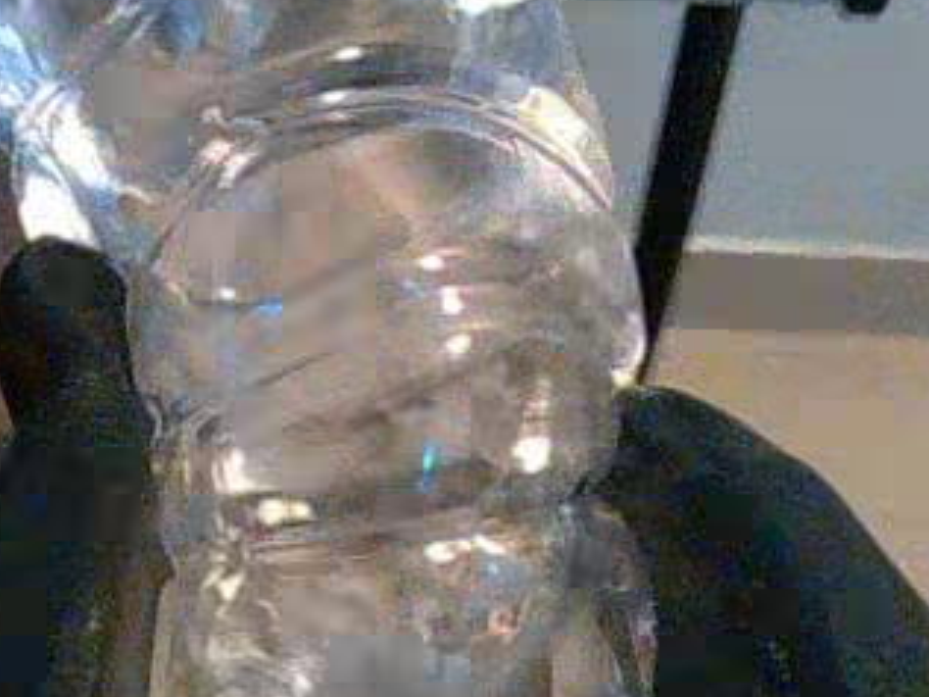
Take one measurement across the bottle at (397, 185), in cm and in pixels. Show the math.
Real span ≈ 4.7 cm
Opposite edges: (62, 237), (602, 154)
Apparent span = √((602 - 62)² + (237 - 154)²) = 546 px
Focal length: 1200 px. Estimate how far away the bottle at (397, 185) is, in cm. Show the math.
Distance from the camera = focal length × real span / apparent span = 1200 × 4.7 / 546 = 10.3 cm
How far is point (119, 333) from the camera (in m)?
0.098
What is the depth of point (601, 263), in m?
0.093
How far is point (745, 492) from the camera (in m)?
0.076
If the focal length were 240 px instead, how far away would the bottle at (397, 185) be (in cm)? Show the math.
Distance from the camera = focal length × real span / apparent span = 240 × 4.7 / 546 = 2.1 cm
